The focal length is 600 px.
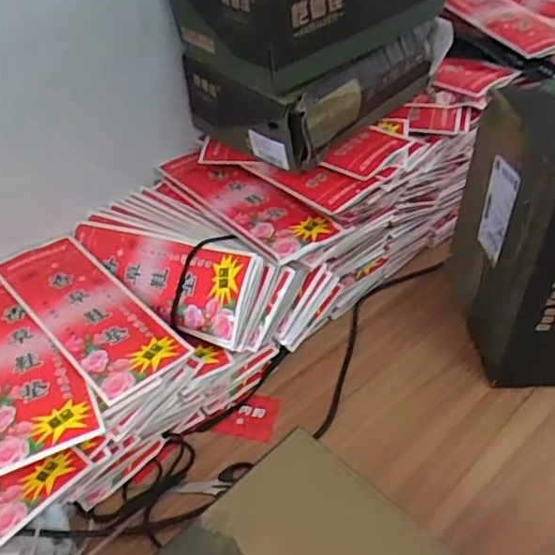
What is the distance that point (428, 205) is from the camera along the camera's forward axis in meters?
0.956

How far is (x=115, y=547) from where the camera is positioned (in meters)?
0.655

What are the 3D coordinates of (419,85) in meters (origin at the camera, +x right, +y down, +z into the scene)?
(0.217, -0.293, 0.923)

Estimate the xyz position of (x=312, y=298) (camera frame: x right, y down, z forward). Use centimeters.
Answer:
(4.8, 2.9, 82.6)

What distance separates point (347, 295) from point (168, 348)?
301 millimetres

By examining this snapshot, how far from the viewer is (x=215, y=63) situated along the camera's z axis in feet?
2.554

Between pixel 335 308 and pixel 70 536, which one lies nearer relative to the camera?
pixel 70 536

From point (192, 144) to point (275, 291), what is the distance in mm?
328

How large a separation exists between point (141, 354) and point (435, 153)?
51.6 cm

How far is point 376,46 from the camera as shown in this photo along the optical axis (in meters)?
0.787

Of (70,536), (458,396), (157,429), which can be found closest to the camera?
(70,536)

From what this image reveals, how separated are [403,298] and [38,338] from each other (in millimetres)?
534

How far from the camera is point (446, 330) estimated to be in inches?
34.57

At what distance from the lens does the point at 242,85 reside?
759mm

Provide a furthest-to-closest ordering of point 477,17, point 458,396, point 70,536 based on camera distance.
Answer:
point 477,17 > point 458,396 > point 70,536

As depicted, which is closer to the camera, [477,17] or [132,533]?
[132,533]

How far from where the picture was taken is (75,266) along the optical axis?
811 mm

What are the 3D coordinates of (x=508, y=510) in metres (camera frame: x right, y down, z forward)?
(0.264, 0.266, 0.677)

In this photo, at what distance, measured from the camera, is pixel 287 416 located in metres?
0.792

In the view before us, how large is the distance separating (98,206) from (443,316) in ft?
1.766

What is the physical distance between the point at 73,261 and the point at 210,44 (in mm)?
339

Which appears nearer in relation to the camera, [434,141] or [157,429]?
[157,429]

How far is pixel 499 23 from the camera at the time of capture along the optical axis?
3.446 feet
